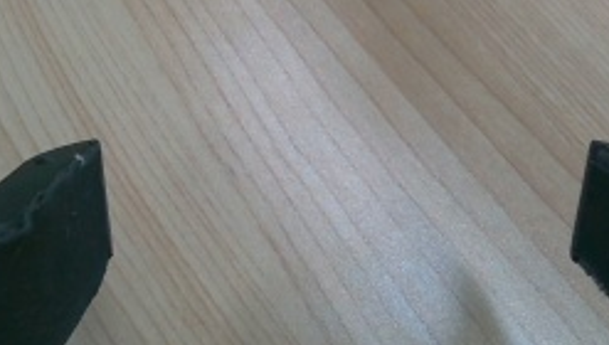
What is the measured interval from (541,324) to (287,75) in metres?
0.09

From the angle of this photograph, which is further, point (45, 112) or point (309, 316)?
point (45, 112)

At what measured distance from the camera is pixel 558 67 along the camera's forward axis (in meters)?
0.16

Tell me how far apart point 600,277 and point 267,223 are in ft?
0.24

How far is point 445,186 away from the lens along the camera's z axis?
141 millimetres

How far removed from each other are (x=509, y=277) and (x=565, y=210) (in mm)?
24

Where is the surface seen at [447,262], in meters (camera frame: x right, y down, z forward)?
(0.035, 0.022, 0.133)

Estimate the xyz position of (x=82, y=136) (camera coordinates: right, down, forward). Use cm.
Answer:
(-6.2, -1.0, 14.7)

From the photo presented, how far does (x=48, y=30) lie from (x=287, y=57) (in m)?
0.08

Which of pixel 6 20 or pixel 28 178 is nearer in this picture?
pixel 28 178

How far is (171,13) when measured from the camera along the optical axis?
165 millimetres

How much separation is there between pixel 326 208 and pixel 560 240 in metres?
0.06

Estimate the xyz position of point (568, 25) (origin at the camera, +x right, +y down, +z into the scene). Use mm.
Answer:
(81, -45, 163)

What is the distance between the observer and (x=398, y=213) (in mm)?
138

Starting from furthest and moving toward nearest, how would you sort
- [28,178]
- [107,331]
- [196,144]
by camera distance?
[196,144], [107,331], [28,178]

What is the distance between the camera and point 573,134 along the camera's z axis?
0.484 feet

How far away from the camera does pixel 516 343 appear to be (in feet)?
0.41

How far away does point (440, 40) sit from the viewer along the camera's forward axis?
0.16m

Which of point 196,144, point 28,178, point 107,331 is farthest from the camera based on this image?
point 196,144

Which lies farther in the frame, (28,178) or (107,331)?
(107,331)

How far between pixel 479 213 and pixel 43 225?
0.10 m

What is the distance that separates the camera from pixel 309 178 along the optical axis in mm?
142

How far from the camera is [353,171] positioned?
14.3 cm
